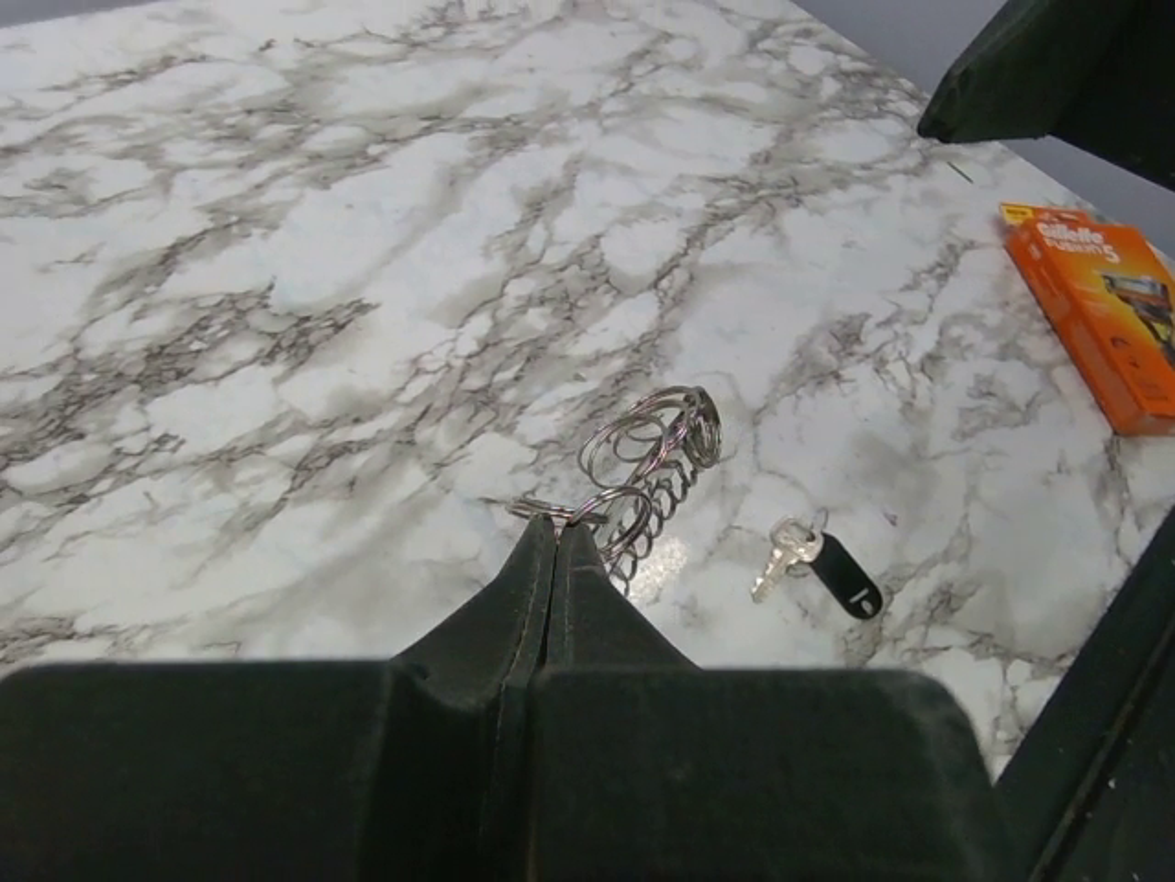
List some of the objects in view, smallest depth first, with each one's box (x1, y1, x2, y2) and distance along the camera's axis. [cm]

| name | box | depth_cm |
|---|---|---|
| black key tag | [806, 533, 883, 619] | 35.4 |
| silver key | [751, 518, 824, 603] | 36.1 |
| orange box | [1001, 204, 1175, 435] | 49.4 |

